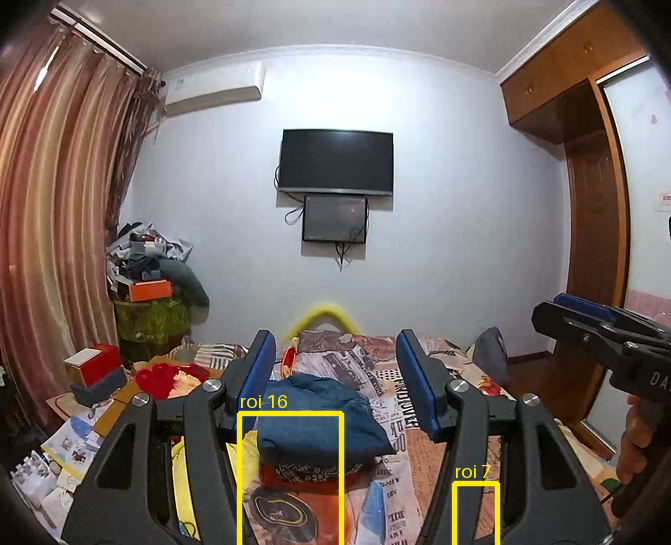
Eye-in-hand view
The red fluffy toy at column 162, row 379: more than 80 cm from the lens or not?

no

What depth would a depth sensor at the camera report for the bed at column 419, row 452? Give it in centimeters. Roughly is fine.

About 44 cm.

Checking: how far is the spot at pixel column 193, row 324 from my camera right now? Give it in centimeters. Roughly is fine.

Roughly 167 cm from the viewpoint.

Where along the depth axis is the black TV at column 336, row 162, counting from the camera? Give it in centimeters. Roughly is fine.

Looks like 147 cm.

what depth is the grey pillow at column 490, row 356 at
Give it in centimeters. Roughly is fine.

143 cm.

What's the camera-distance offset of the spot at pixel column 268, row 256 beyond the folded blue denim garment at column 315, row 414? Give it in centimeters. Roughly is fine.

Just about 116 cm.

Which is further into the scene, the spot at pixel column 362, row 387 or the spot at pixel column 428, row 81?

My answer is the spot at pixel column 428, row 81.

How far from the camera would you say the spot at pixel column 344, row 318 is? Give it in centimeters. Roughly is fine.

Roughly 164 cm from the viewpoint.

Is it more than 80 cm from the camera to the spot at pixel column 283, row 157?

yes

